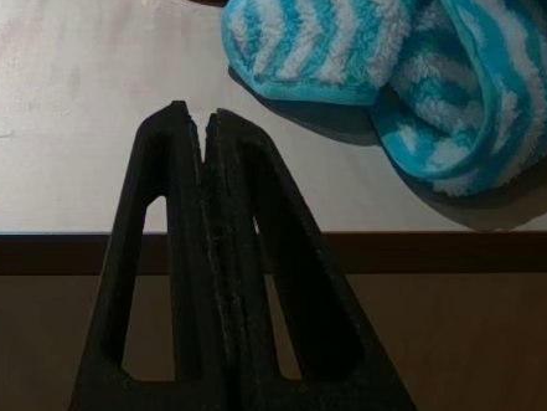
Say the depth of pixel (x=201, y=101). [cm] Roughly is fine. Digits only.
33
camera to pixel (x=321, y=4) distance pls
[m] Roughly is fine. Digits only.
0.31
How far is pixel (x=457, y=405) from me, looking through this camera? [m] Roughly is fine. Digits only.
0.34
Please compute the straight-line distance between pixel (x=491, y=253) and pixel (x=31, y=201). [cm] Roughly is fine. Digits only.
16
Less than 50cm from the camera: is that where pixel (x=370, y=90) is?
yes
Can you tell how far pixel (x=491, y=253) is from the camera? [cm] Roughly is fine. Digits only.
29
